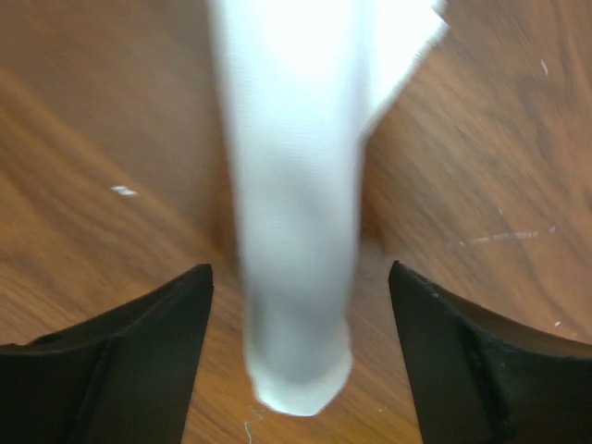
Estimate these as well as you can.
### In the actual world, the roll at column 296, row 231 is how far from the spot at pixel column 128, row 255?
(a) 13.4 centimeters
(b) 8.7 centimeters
b

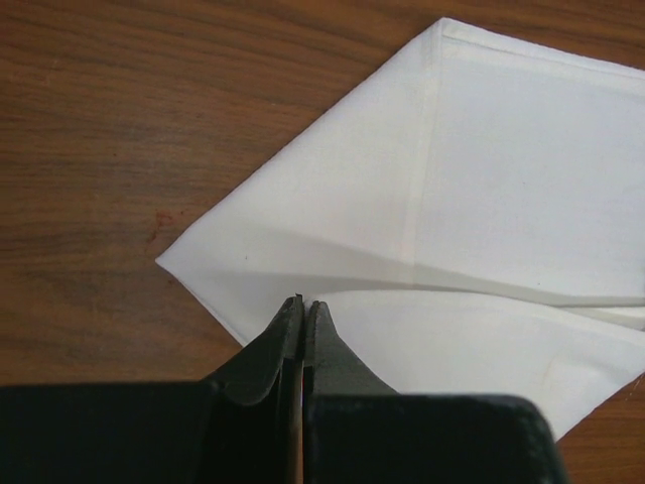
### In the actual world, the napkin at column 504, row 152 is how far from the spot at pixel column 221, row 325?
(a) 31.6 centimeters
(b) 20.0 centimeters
b

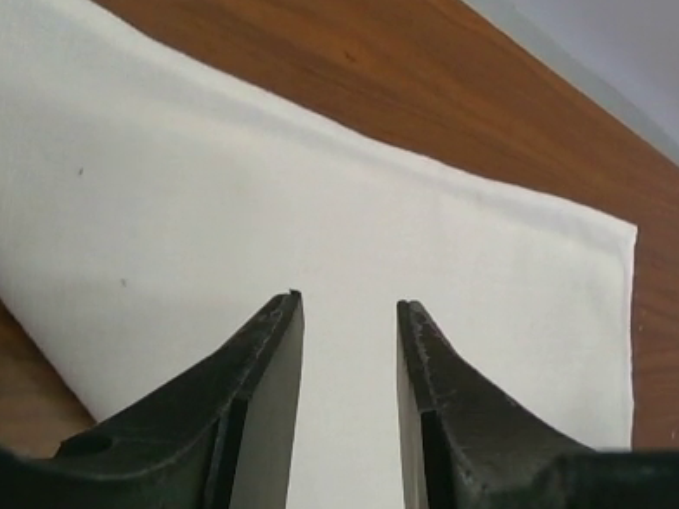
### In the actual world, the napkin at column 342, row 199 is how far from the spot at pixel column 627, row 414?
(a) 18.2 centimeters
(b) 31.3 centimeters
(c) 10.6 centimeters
b

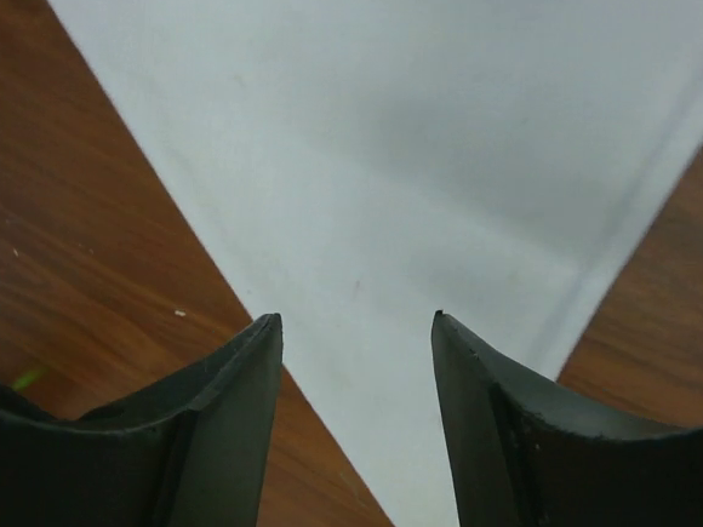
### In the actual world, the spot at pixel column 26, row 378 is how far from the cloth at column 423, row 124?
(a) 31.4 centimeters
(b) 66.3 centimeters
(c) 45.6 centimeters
c

